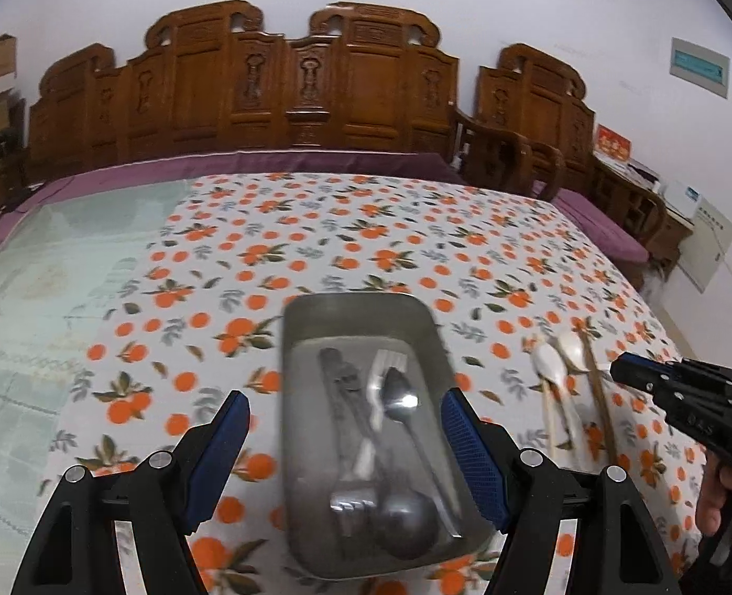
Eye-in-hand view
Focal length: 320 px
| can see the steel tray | Yep |
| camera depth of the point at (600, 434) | 9.5 in |
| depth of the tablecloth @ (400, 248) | 17.1 in |
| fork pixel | (379, 374) |
